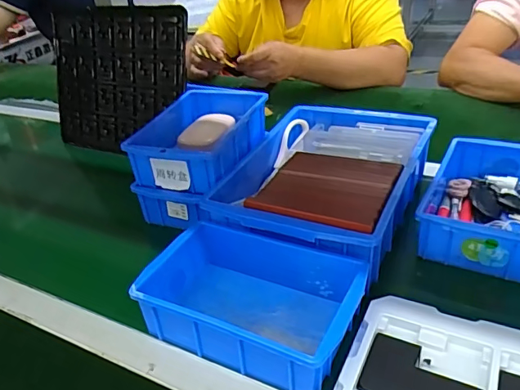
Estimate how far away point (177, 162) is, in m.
0.64
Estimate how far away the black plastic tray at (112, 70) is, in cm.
85.9
